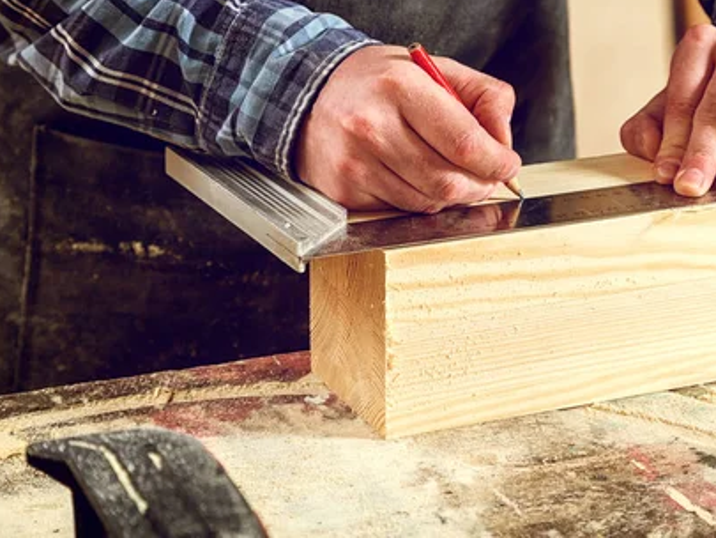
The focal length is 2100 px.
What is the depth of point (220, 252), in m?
1.026
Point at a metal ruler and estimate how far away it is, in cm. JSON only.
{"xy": [329, 230], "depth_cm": 82.5}
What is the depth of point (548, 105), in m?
1.149
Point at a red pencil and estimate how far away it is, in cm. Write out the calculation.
Pixel: (442, 82)
Edge pixels: (412, 45), (522, 197)
Apparent size = √((522 − 412)² + (197 − 45)²) = 188 px
True size ≈ 7.6 cm
Distance from the camera = focal length × true size ÷ apparent size = 2100 × 7.6 ÷ 188 = 84.9 cm
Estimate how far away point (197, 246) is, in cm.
102.4
